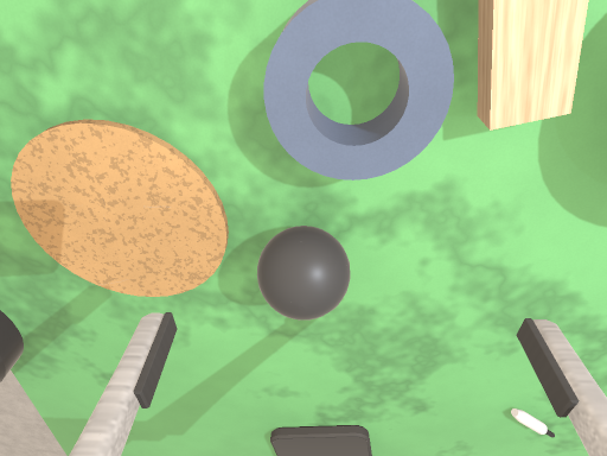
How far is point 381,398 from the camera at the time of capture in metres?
0.255

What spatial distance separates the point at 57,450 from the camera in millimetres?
2024

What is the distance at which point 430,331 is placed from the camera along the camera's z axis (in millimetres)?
212

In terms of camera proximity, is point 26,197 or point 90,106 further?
point 26,197

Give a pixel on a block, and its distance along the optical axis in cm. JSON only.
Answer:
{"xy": [528, 58], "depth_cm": 11.4}

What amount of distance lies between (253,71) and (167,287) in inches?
4.66

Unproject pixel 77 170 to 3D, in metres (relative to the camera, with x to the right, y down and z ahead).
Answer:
(-0.093, -0.024, 0.157)

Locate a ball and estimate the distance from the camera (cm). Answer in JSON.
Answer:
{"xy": [304, 272], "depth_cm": 14.2}

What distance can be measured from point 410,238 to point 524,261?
0.185ft

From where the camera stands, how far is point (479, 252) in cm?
17.6

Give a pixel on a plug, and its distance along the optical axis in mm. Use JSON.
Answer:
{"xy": [531, 422], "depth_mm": 250}

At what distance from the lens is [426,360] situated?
227 millimetres

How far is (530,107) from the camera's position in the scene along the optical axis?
123 mm

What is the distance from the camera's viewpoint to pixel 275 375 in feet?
0.806

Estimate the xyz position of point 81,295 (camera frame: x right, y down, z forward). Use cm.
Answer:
(-12.3, 3.7, 20.9)

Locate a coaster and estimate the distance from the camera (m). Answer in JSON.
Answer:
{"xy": [120, 208], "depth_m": 0.167}

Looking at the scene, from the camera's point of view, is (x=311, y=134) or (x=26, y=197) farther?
(x=26, y=197)

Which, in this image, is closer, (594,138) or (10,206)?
(594,138)

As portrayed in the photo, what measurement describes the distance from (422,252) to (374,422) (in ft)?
0.528

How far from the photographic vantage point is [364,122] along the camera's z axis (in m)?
0.142

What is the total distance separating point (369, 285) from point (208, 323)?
95 mm
